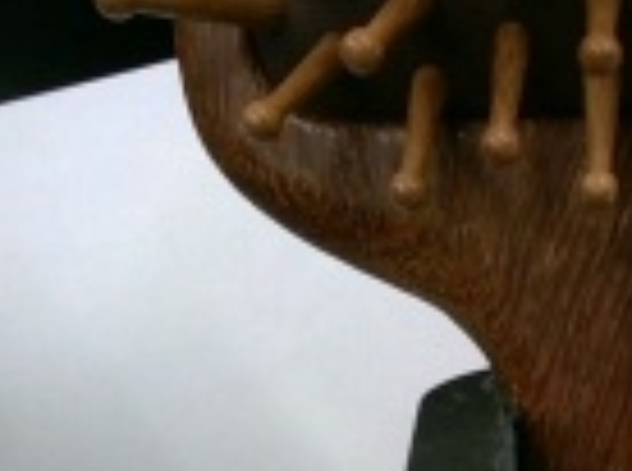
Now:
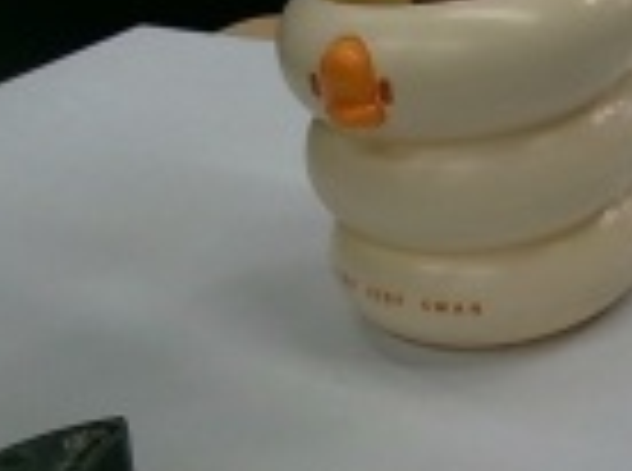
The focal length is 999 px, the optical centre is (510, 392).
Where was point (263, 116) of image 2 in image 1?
out of view
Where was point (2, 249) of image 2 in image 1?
hidden
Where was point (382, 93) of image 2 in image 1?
out of view
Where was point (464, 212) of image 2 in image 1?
out of view
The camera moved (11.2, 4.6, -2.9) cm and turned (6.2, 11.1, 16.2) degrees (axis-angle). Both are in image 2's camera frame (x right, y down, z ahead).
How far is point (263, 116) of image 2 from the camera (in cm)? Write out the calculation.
In image 1: out of view, so can't triangulate
Depth ≈ 48.6 cm
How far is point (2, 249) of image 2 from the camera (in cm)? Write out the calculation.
In image 1: hidden, so can't triangulate
Depth ≈ 39.9 cm
